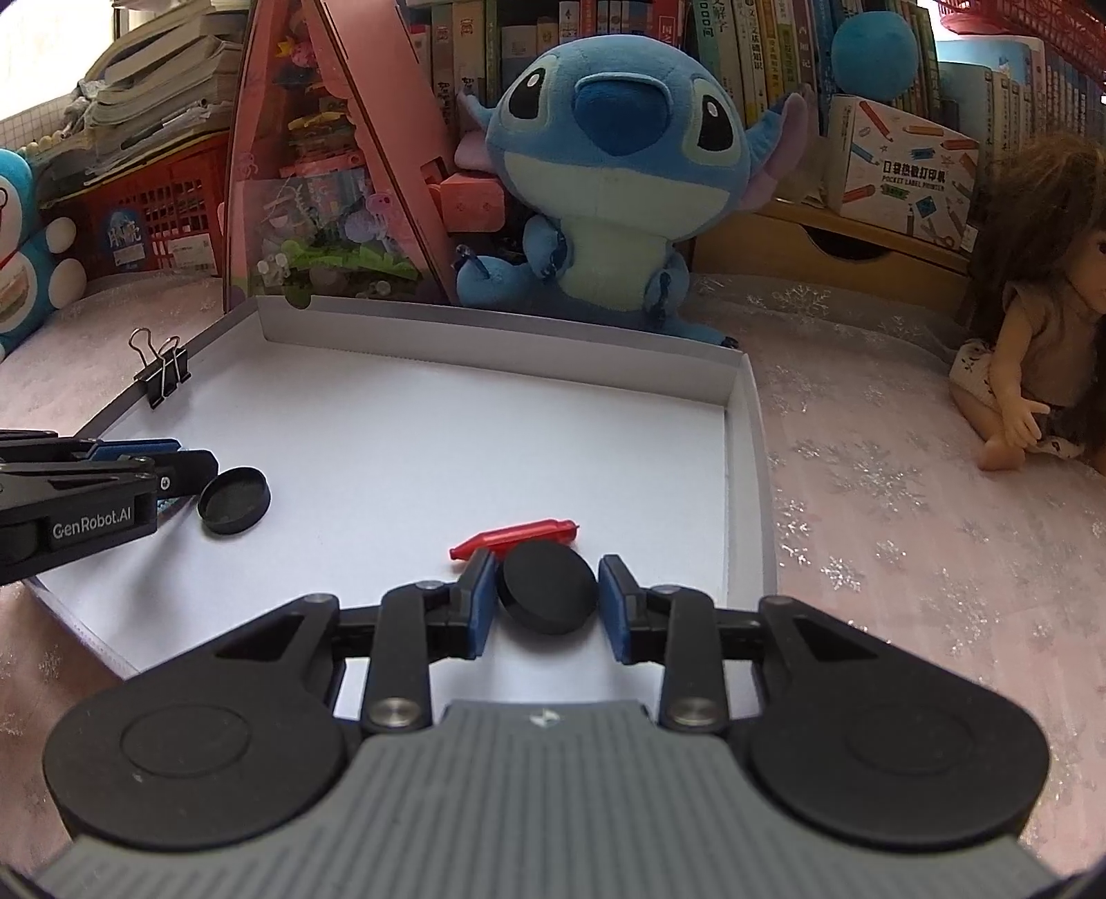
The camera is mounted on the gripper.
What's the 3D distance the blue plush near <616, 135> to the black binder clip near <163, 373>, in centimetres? 26.8
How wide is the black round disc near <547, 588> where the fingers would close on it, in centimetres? 3.2
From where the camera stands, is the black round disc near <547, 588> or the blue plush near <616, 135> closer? black round disc
